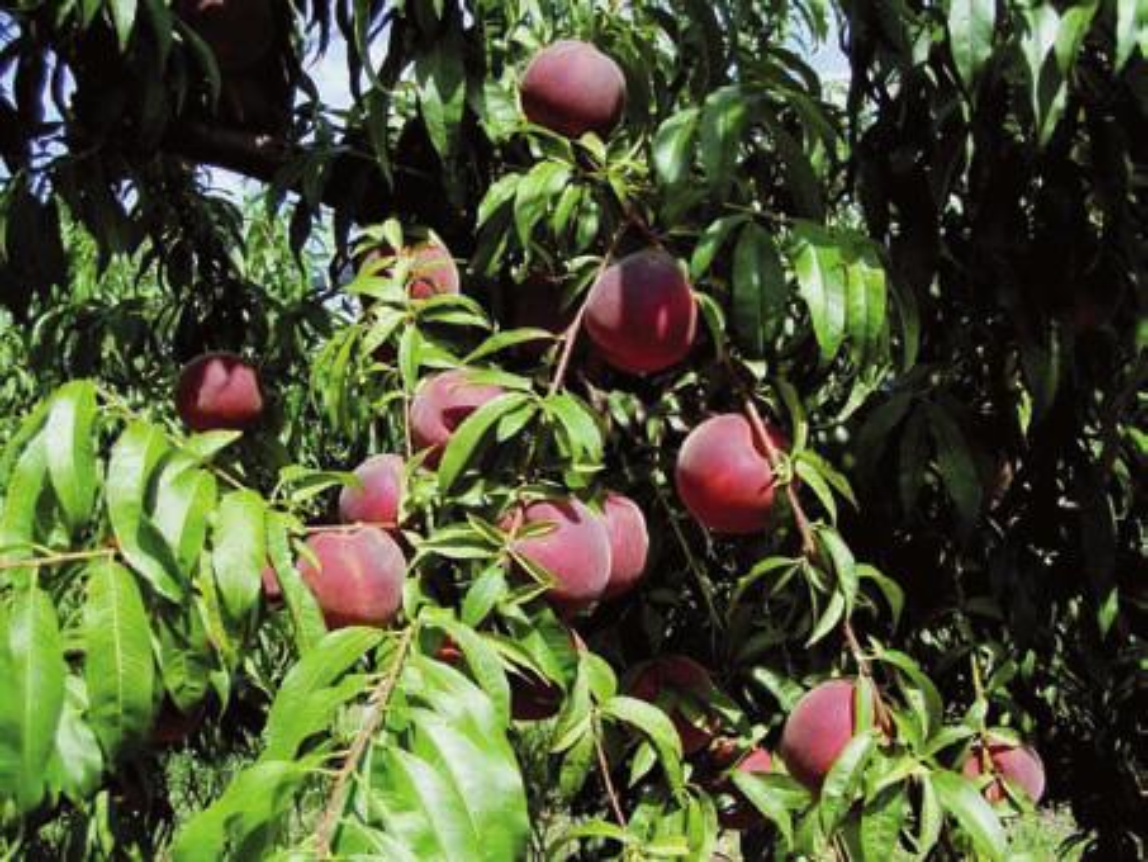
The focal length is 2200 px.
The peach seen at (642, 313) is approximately 0.07 meters in width.
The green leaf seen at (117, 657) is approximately 0.03 meters in width.
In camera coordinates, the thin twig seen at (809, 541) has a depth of 1.34 meters.
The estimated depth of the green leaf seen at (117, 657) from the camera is 1.06 meters.
